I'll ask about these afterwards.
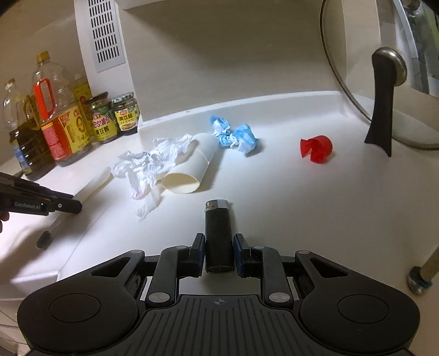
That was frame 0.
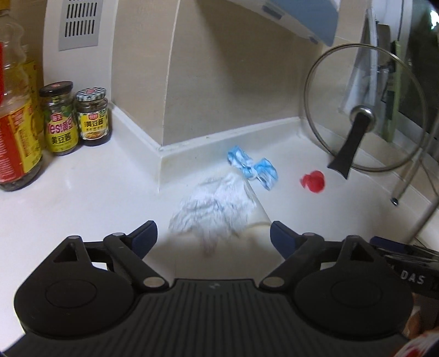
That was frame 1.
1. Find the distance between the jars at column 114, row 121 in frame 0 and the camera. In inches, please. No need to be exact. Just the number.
18
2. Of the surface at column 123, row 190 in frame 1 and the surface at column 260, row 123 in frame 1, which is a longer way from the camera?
surface at column 260, row 123 in frame 1
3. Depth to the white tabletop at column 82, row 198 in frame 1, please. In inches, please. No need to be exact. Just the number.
9
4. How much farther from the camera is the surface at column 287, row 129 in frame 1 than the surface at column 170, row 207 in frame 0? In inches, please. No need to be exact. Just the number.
11
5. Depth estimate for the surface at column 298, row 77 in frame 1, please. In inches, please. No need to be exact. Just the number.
16
